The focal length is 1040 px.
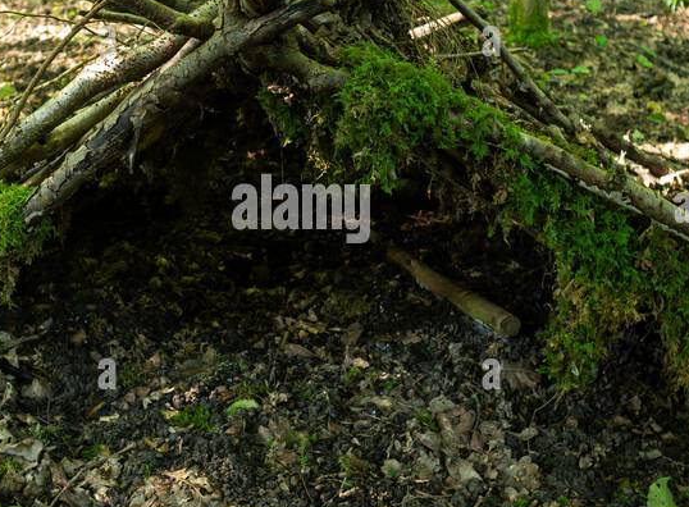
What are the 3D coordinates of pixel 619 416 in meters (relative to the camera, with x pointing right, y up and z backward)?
(1.21, -0.72, -4.63)

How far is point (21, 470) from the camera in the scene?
4.28 meters

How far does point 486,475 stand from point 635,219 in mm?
1234

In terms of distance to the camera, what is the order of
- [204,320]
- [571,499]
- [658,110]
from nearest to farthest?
[571,499], [204,320], [658,110]

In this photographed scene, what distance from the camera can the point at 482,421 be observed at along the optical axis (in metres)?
4.56

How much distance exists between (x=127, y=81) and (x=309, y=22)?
0.85 m

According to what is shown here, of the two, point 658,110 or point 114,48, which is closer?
point 114,48

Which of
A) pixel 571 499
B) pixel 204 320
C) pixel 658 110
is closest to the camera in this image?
pixel 571 499

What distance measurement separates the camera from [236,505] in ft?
13.8

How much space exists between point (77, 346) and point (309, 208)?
1.32 metres

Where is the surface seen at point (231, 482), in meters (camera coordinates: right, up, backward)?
(-0.47, -0.95, -4.29)

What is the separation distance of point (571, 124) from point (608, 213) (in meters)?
1.06

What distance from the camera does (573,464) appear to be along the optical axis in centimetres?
441

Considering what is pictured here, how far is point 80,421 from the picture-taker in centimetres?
454

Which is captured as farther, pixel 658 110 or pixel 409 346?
pixel 658 110

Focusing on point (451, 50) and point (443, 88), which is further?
point (451, 50)

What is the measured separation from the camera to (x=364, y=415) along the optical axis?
4611 millimetres

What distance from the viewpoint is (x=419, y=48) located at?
16.0 feet

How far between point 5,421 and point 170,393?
0.73 m

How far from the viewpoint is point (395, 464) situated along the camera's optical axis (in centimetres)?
440

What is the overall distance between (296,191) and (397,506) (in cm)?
172

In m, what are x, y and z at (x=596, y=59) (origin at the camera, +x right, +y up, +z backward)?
(2.08, 1.61, -8.75)

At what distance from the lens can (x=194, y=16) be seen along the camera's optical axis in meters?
4.17
